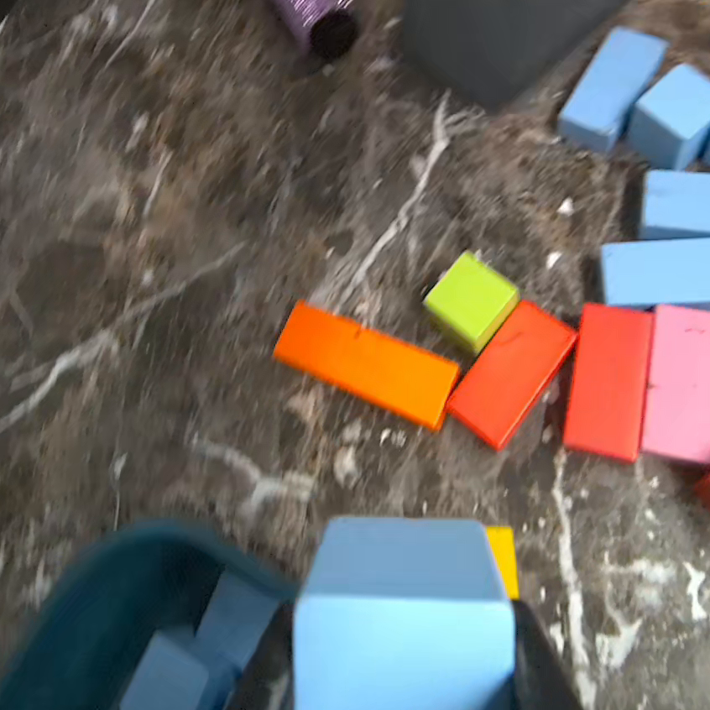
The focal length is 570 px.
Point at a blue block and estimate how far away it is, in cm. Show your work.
Position in the image: (618, 75)
Opposite edges: (578, 144), (643, 34)
Span in the image = √((643 − 578)² + (144 − 34)²) = 128 px
True span ≈ 6.5 cm
Depth = focal length × true span ÷ span in the image = 570 × 6.5 ÷ 128 = 28.9 cm
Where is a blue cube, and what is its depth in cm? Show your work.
Position in the image: (685, 103)
Opposite edges: (643, 94), (706, 141)
Span in the image = √((706 − 643)² + (141 − 94)²) = 79 px
True span ≈ 3.5 cm
Depth = focal length × true span ÷ span in the image = 570 × 3.5 ÷ 79 = 25.3 cm
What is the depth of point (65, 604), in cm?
21.1
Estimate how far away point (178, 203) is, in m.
0.346
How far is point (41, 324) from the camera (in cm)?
33.7
